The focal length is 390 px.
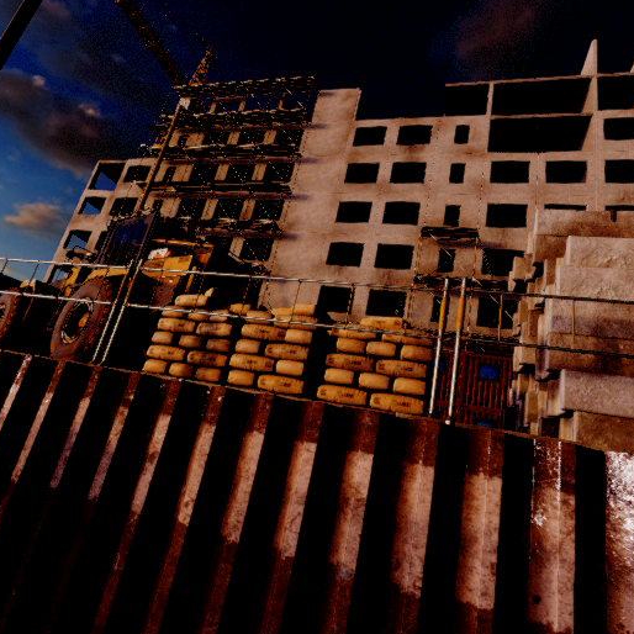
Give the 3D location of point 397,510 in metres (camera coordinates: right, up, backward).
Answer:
(0.67, -1.57, -3.14)

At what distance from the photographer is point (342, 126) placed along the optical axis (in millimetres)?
36996

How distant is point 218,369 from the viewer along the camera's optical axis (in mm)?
5275

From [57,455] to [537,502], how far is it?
460cm

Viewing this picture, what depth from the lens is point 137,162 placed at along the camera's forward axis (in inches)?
1709

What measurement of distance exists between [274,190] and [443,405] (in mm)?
25511

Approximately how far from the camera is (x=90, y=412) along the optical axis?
167 inches

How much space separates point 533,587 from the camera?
8.77 feet

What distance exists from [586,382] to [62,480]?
5116 mm

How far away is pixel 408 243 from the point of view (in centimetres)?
3063

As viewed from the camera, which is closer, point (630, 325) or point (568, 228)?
point (630, 325)

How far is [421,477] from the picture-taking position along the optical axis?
3.05 m

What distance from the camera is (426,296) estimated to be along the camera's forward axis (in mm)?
28643

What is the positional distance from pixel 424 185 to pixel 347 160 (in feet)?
25.0

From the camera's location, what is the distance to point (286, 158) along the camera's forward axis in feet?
123

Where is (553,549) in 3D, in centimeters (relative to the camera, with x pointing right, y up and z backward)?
(168, -165, -264)

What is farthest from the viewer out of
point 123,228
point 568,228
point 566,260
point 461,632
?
point 123,228

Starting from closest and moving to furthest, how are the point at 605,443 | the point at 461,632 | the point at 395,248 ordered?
the point at 461,632 < the point at 605,443 < the point at 395,248

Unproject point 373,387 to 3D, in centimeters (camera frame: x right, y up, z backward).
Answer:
(66, -81, -449)

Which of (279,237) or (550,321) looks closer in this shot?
(550,321)

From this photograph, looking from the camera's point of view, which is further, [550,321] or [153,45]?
[153,45]

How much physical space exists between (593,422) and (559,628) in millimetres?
1713

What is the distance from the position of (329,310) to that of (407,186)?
12377mm
